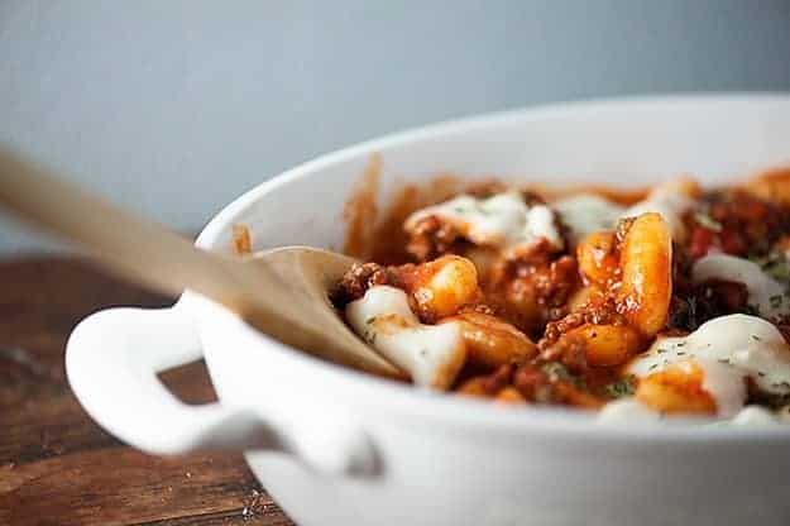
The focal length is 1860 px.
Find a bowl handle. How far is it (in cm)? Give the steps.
Pixel: (175, 424)
Edges: (68, 348), (374, 472)
Span in the image = sqrt((374 - 68)**2 + (472 - 348)**2) = 330 px
Real span ~ 8.4 cm
Depth = focal length * real span / span in the image = 1860 * 8.4 / 330 = 47.3 cm
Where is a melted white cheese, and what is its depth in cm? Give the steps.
Pixel: (496, 220)
Edges: (408, 216), (559, 230)
Span in the image = sqrt((559 - 408)**2 + (230 - 216)**2) = 152 px
Real span ~ 5.1 cm
Depth = focal length * real span / span in the image = 1860 * 5.1 / 152 = 62.4 cm
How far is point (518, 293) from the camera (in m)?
0.614
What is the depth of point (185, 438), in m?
0.454
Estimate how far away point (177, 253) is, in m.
0.461
